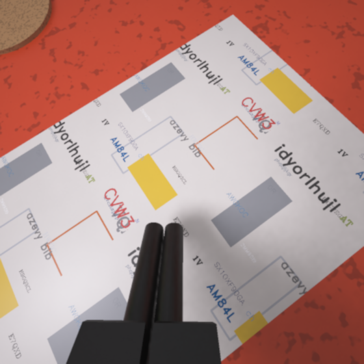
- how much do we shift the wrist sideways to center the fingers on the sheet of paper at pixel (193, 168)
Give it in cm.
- 1.9 cm to the right.
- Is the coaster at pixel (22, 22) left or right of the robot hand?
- Left.
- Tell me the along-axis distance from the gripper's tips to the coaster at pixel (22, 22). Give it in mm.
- About 163 mm.
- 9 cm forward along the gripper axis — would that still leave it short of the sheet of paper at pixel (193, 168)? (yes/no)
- No.
